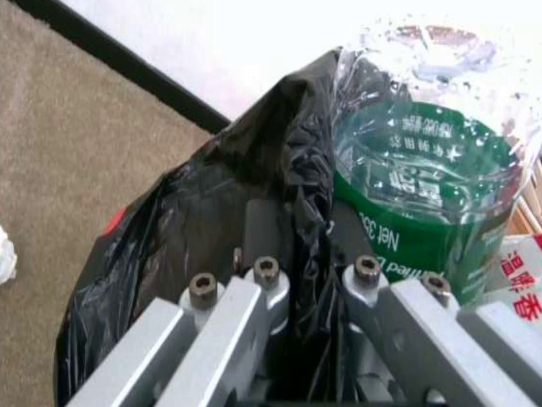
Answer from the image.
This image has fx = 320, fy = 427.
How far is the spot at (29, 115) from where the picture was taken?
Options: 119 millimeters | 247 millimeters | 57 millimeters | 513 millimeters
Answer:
513 millimeters
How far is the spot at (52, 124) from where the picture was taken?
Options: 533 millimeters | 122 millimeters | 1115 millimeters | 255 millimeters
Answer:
533 millimeters
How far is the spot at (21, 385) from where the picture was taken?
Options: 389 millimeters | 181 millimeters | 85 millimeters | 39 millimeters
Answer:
389 millimeters
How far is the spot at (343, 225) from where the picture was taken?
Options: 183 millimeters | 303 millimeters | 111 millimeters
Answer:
111 millimeters
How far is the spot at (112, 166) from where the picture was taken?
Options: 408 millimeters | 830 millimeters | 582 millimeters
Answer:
582 millimeters
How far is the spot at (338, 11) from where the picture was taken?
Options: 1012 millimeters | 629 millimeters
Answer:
629 millimeters
